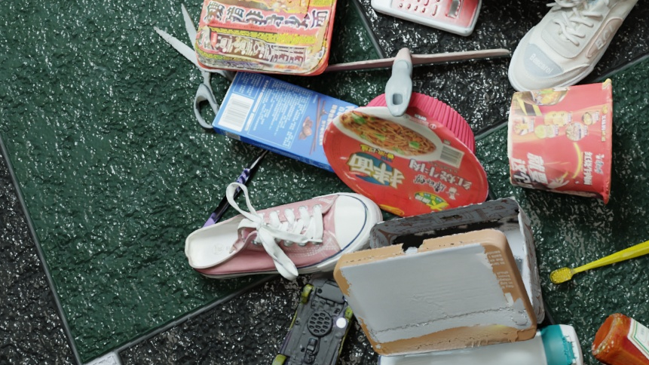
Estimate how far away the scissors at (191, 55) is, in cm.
88.7
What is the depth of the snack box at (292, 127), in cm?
84.3
